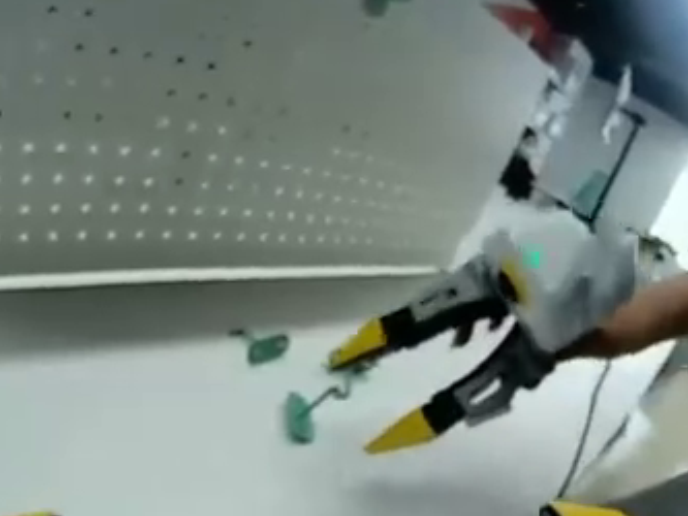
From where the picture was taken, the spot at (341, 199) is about 47.8 cm away.
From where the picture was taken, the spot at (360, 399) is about 36.3 cm away.
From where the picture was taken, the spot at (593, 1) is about 298.9 cm away.
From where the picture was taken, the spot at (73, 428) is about 22.3 cm away.
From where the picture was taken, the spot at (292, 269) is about 49.5 cm away.
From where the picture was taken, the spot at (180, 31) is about 27.7 cm away.
